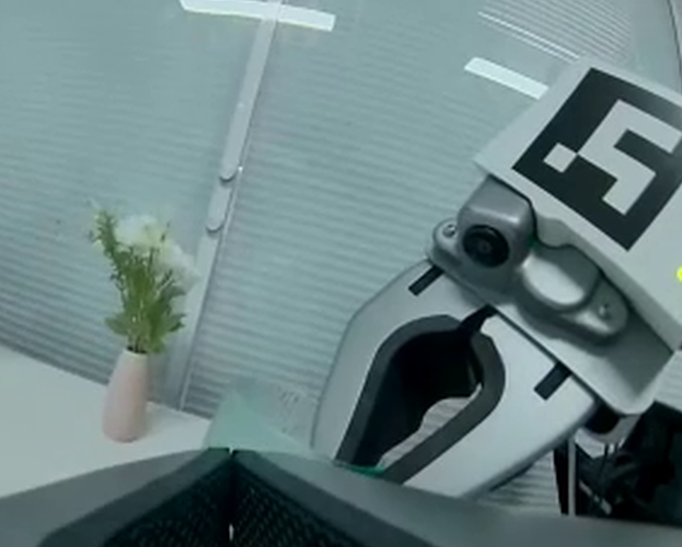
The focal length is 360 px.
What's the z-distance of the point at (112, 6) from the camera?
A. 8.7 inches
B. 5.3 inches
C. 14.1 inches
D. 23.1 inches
D

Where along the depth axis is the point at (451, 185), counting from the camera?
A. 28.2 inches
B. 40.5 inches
A

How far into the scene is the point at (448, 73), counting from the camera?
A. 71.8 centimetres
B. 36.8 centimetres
A

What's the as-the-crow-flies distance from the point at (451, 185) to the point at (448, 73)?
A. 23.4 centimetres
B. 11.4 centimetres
A

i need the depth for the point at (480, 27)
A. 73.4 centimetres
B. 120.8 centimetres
A

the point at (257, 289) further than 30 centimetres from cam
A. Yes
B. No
A

